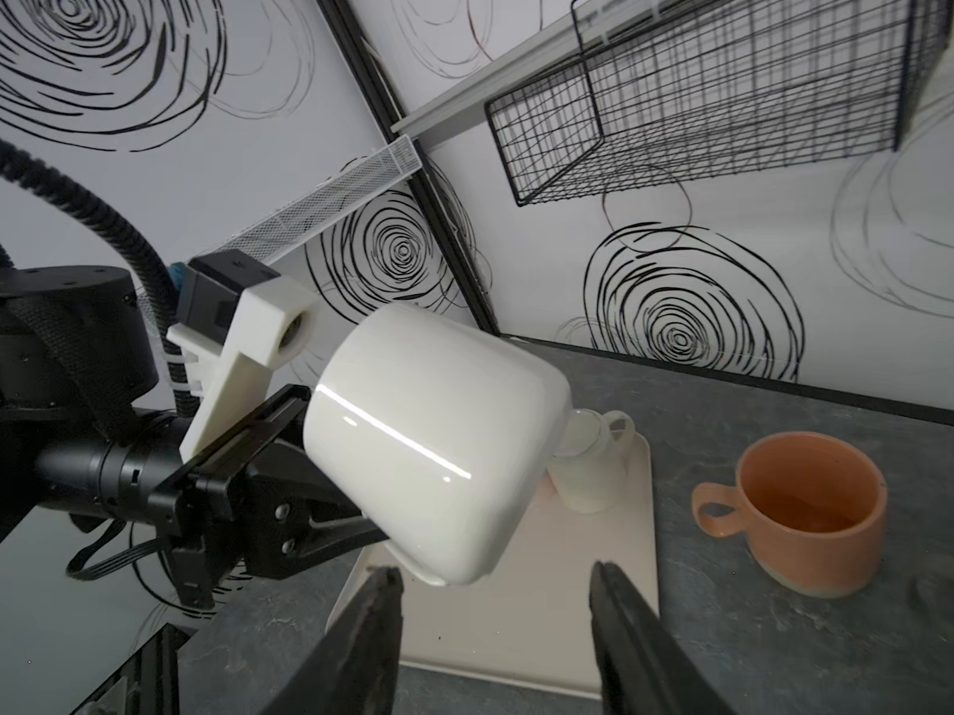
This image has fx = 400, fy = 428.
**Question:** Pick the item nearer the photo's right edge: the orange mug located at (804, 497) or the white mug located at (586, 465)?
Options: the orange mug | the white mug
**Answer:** the orange mug

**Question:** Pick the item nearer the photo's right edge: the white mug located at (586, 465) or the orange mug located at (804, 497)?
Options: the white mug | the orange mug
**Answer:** the orange mug

